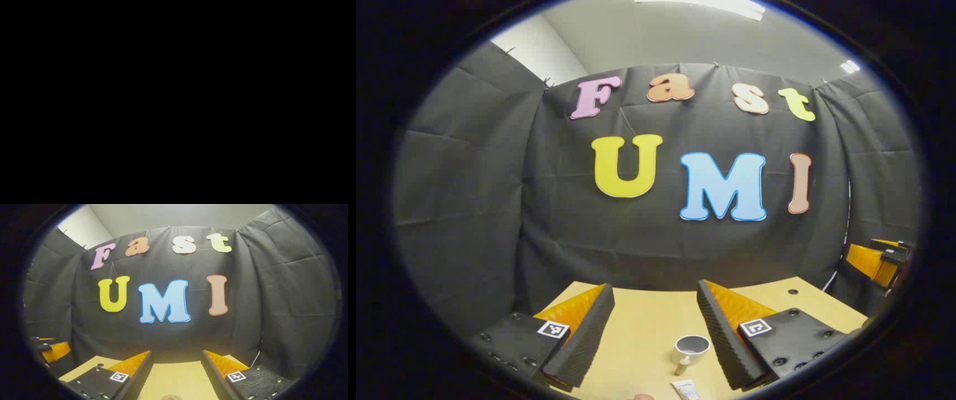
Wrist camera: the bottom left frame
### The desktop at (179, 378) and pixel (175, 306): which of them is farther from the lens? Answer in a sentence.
It would be pixel (175, 306).

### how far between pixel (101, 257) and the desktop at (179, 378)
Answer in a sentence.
That's roughly 1.205 metres.

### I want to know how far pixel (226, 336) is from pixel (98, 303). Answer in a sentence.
They're about 1.046 metres apart.

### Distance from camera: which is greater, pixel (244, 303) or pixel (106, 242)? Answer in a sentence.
Pixel (106, 242) is further.

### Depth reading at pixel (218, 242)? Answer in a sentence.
I'd estimate 0.719 metres.

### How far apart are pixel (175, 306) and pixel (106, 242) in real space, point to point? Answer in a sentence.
It's about 1.034 metres.

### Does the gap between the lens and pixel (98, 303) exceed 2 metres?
No

